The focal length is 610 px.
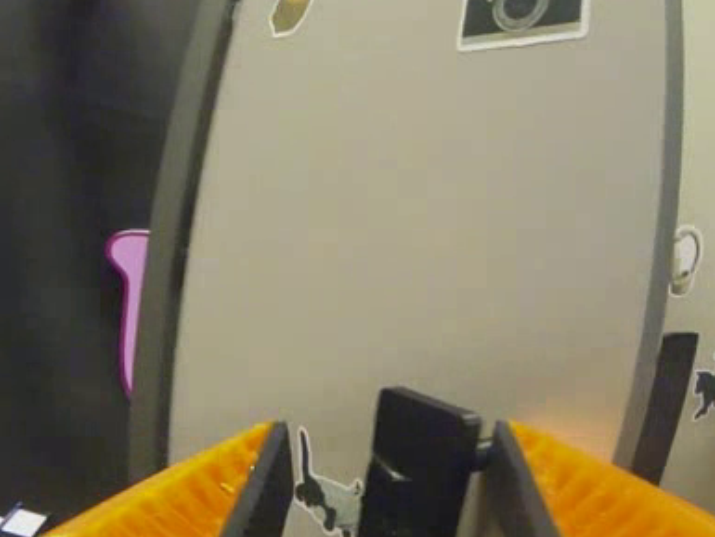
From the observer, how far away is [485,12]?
174 mm

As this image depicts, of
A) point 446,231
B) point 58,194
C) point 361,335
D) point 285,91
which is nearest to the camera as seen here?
point 446,231

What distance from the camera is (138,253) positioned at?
2.069ft

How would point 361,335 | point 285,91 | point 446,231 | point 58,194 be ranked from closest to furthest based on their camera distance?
point 446,231 < point 361,335 < point 285,91 < point 58,194

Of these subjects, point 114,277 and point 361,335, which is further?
point 114,277

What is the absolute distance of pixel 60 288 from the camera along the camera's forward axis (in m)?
0.609

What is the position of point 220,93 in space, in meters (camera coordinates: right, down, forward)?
(-0.074, -0.103, 0.295)

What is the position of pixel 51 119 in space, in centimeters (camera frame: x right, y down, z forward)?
(-34.3, -17.1, 57.6)

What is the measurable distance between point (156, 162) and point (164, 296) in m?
0.374

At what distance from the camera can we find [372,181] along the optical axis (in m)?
0.207

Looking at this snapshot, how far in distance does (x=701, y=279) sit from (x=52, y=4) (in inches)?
27.96

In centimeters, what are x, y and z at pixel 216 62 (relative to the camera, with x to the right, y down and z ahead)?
(-7.8, -12.3, 29.5)

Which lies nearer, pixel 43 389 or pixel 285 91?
pixel 285 91

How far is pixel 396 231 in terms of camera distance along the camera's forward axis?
197 mm

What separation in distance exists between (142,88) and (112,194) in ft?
0.449

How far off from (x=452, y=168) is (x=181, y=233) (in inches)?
6.57

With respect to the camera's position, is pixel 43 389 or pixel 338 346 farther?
pixel 43 389

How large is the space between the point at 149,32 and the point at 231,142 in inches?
16.50

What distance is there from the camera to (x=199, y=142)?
29.5 cm

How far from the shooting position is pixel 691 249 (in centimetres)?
35.8

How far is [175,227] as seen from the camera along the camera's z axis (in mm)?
295

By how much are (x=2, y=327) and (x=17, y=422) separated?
0.436ft

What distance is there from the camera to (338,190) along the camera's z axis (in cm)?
22.0
